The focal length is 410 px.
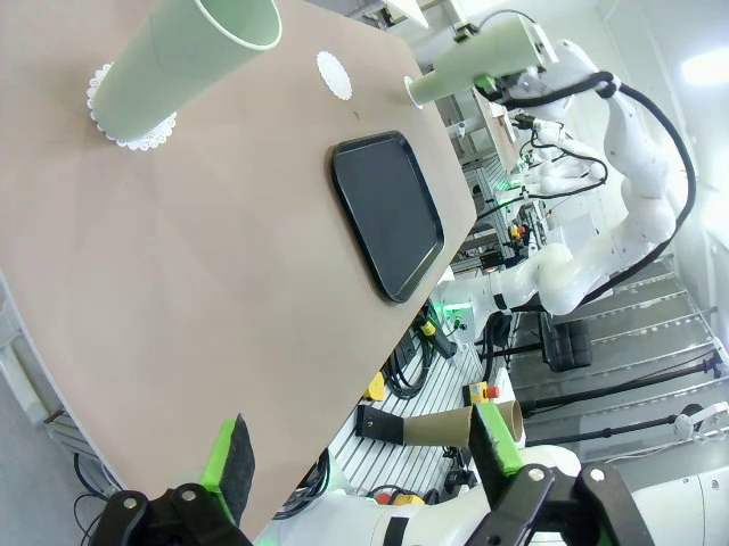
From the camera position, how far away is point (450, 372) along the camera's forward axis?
1133 millimetres

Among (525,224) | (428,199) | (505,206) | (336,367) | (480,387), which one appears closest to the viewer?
(336,367)

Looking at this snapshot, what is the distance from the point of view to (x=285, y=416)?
15.51 inches

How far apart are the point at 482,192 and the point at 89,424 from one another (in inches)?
103.40

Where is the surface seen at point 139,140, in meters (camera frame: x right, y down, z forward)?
(-0.198, -0.121, 0.315)

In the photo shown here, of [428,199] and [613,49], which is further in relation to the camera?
[613,49]

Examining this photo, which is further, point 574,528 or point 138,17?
point 138,17

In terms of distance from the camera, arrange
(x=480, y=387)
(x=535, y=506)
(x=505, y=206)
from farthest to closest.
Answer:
1. (x=505, y=206)
2. (x=480, y=387)
3. (x=535, y=506)

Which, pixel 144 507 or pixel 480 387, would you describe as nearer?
pixel 144 507

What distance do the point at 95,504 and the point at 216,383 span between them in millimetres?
989

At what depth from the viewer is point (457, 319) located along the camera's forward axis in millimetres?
1145

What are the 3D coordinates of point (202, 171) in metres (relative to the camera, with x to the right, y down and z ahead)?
(-0.158, -0.103, 0.373)

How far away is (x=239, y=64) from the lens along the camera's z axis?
0.242m

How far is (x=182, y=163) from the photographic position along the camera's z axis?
35.5cm

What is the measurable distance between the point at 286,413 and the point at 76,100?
353 mm

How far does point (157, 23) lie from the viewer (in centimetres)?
20.3

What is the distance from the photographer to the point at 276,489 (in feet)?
1.174

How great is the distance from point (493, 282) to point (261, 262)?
83.4 centimetres

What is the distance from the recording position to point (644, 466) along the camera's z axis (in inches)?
98.65

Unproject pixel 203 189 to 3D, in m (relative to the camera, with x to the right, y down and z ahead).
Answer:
(-0.155, -0.084, 0.372)

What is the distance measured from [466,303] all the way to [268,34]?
97.5cm

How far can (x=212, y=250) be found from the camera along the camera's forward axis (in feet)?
1.202

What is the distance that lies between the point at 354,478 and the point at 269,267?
450mm
